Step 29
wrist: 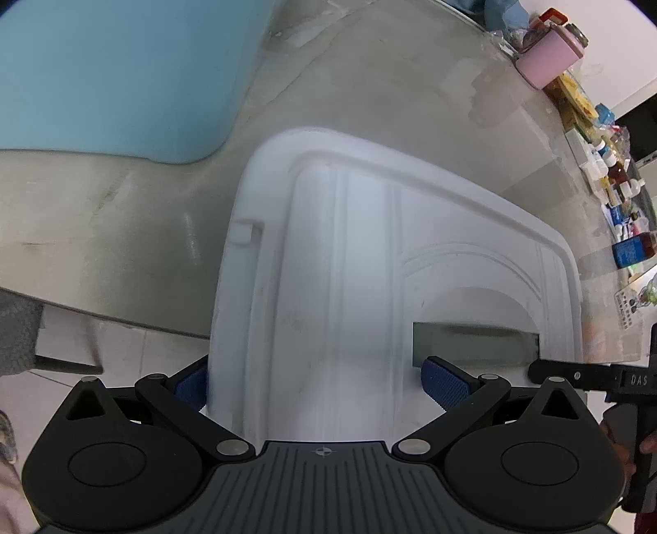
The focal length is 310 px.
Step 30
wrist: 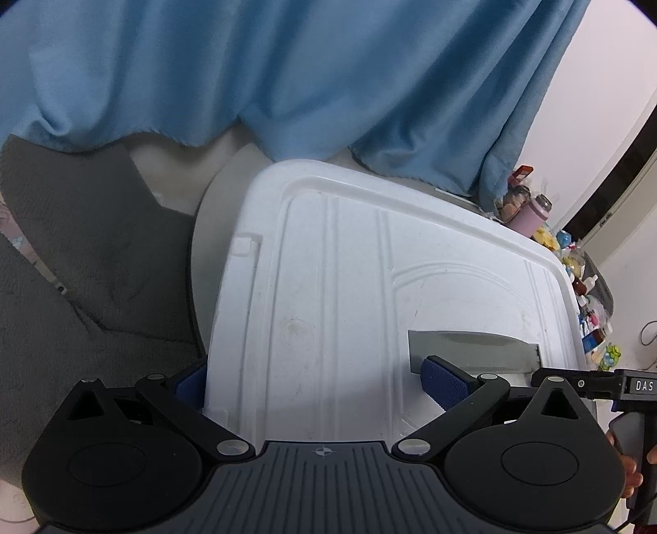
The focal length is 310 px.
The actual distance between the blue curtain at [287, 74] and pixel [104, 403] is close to 73.2cm.
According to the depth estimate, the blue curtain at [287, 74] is 58.5cm from the camera.
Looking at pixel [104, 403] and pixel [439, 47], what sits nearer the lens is pixel [104, 403].
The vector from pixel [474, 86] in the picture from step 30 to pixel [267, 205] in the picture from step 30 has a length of 72.4cm.
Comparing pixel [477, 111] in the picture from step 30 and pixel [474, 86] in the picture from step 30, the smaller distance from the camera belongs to pixel [474, 86] in the picture from step 30.
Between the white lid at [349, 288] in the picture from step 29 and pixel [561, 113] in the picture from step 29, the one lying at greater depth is pixel [561, 113] in the picture from step 29.
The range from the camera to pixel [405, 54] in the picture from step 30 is 51.1cm.
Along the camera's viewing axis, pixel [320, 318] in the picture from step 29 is 13.5cm out.
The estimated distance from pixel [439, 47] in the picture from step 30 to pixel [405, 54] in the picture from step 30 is 8.3cm.
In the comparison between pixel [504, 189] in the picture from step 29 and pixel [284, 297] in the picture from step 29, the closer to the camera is pixel [284, 297] in the picture from step 29.
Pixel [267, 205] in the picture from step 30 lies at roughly 16.1cm from the camera.
